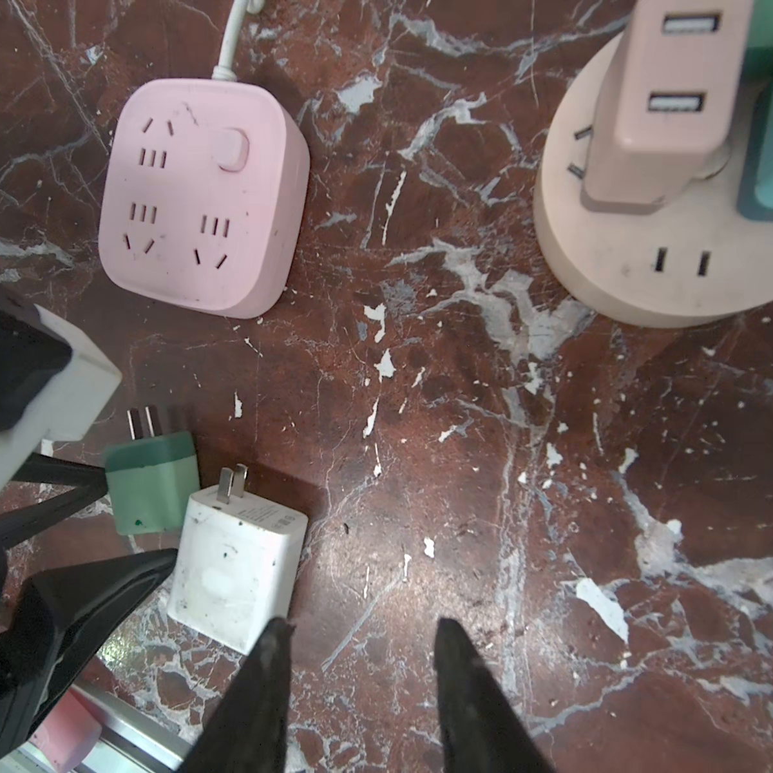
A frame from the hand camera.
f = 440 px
If the white adapter at (236, 568) is your reference, is the pink power strip at (203, 201) up or down in this image?
Up

which way should the gripper go, right or left, to line up with the white adapter at (236, 568)?
Left

The gripper should line up with the pink power strip at (203, 201); which way should it move sideways?
Left

In the photo, do the fingertips sit to the right or to the left of the green plug at (152, 491)?
Right

